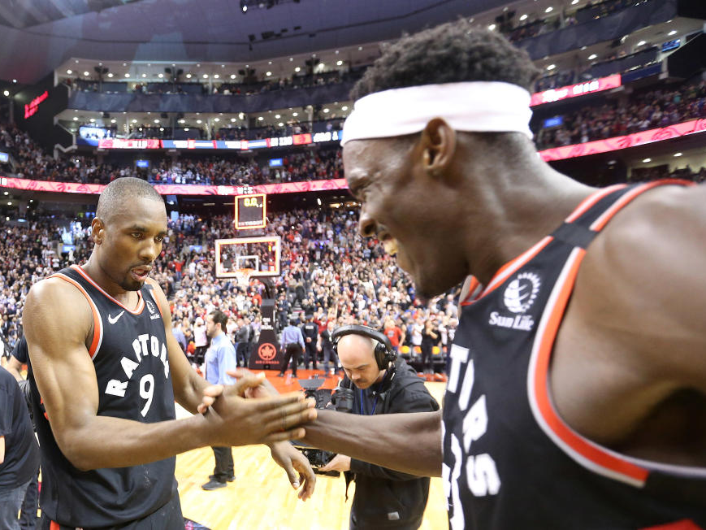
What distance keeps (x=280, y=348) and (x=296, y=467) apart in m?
11.8

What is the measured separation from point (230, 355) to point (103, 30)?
3161cm

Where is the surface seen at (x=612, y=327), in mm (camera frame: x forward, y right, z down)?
(766, 425, 103)

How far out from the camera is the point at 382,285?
18.7 m

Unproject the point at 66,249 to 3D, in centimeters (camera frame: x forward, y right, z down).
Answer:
(2729, -1706, -94)

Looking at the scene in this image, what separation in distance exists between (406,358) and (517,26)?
23818 millimetres

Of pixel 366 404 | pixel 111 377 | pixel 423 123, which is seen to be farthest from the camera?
pixel 366 404

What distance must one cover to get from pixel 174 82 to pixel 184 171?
312 inches

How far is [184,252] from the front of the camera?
27008mm

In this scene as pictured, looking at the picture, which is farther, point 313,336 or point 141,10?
point 141,10

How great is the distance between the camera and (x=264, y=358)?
44.7ft

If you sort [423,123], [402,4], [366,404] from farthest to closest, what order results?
[402,4], [366,404], [423,123]

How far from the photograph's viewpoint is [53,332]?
2038 millimetres

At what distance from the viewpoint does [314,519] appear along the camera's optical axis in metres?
5.10

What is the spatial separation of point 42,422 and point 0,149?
36601 millimetres

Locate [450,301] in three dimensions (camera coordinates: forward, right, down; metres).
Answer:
(15.17, 3.17, 1.21)

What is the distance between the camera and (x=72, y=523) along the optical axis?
2.13 meters

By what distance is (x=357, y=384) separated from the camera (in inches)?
126

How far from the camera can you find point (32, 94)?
34.2m

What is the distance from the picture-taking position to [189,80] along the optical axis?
116 ft

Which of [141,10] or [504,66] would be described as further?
[141,10]

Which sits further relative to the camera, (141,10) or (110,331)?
(141,10)

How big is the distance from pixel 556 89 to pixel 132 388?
87.1ft
